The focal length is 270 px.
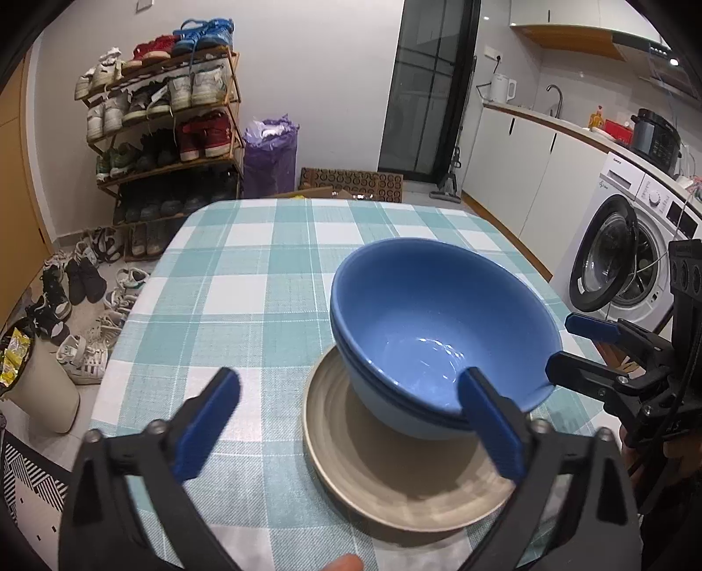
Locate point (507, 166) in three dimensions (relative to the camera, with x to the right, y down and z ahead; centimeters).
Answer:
(105.1, -83.0, 141.5)

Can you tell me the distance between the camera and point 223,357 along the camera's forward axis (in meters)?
0.243

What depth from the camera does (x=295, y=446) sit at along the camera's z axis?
0.190 meters

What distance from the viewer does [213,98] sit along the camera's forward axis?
650 mm

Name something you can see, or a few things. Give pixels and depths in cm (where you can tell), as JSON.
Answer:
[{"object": "floor", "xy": [79, 307]}, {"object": "washing machine", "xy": [622, 263]}, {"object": "shoe rack", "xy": [162, 118], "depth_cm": 64.5}, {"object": "checked tablecloth", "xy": [246, 281], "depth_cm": 33.3}, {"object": "purple bag", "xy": [270, 153], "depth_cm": 77.5}]

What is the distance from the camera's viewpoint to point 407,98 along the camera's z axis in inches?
58.70

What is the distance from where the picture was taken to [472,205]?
1871 mm

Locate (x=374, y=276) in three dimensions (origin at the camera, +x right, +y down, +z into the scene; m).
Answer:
(0.020, -0.012, 0.211)

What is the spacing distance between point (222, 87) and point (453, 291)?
1003mm

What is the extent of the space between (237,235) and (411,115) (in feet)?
5.780

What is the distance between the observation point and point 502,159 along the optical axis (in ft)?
4.768

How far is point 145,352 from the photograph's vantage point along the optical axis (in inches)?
8.85

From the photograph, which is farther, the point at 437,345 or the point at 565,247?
the point at 565,247

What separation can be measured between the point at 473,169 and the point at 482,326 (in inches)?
80.87

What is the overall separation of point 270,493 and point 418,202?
1930 millimetres

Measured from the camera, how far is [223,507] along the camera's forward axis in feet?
0.450

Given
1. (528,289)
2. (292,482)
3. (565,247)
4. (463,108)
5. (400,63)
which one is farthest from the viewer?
(463,108)

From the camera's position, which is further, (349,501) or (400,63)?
(400,63)
